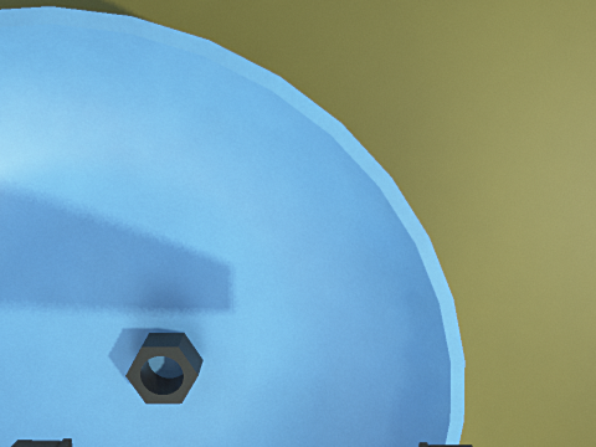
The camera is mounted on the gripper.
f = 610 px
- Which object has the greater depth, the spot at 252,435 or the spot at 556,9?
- The spot at 252,435
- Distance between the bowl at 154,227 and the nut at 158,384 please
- Approx. 4.2 cm
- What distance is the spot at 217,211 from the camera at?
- Approx. 15.0 cm
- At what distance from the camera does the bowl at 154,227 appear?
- Approx. 15.2 cm
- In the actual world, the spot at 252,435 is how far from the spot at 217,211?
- Approx. 6.4 cm
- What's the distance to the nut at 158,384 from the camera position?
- Approx. 15.9 cm
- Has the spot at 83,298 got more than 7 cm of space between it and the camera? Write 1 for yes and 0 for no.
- 1
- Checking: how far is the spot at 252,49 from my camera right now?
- Approx. 14.4 cm
